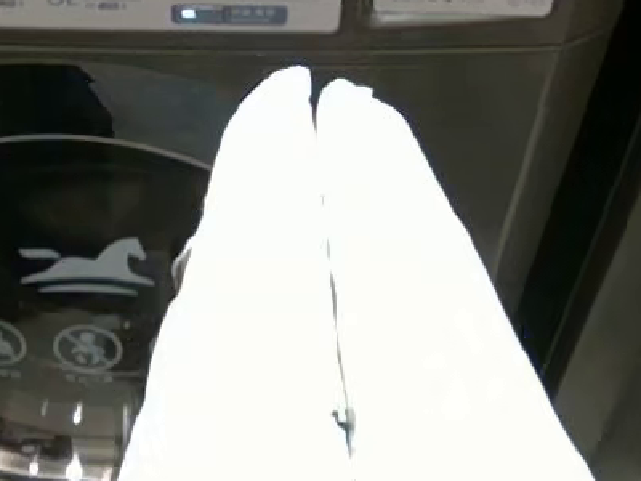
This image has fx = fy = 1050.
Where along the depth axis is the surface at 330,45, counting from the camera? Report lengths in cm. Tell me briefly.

I'd say 59.9 cm.

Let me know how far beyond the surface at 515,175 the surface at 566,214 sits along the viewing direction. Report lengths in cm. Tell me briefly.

Depth difference is 12.5 cm.

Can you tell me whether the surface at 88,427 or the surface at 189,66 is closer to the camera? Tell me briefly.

The surface at 189,66 is nearer the lens.

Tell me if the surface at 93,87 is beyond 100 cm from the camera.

no

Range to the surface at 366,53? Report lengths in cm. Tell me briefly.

It's about 60.7 cm away.

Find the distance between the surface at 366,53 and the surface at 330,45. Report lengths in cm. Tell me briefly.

2.2 cm

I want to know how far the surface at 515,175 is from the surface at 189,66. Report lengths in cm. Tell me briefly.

23.4 cm

